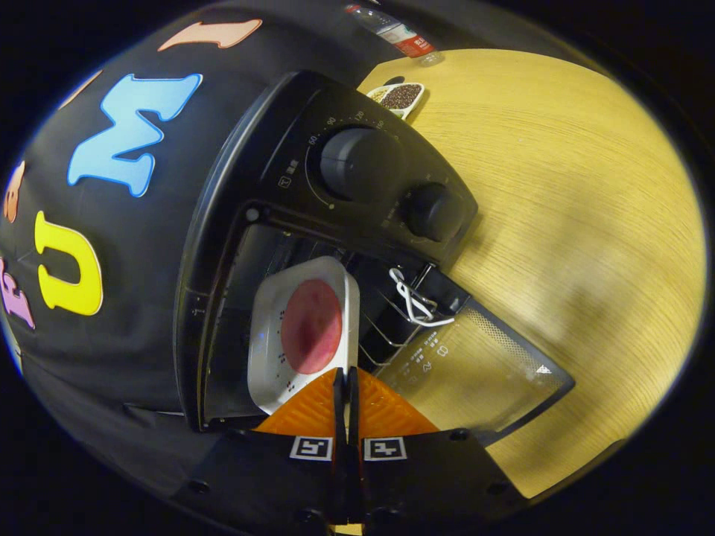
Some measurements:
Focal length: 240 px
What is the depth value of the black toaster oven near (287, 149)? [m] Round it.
roughly 0.08 meters
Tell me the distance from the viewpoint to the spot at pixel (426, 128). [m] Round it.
roughly 0.28 meters
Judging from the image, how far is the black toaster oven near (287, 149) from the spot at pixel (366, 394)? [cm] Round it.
roughly 13 centimeters
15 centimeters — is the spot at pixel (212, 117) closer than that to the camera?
no
